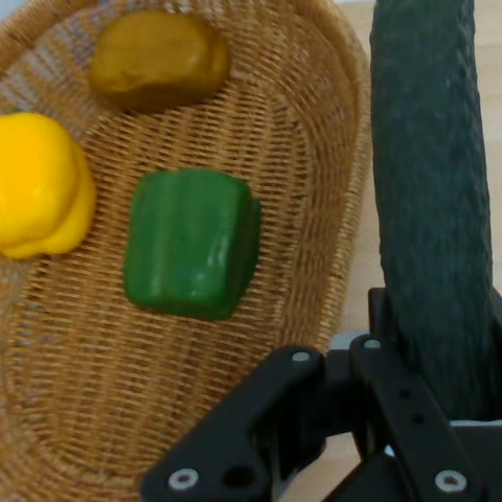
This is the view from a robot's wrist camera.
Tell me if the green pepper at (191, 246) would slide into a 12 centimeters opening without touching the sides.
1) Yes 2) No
1)
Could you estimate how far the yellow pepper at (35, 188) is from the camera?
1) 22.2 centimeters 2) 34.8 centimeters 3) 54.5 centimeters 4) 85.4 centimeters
2)
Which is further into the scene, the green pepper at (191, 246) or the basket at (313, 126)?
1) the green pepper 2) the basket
2)
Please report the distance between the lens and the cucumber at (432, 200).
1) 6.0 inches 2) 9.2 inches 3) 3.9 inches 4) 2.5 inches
1)
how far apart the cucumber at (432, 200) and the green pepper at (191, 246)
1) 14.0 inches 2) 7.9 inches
2)
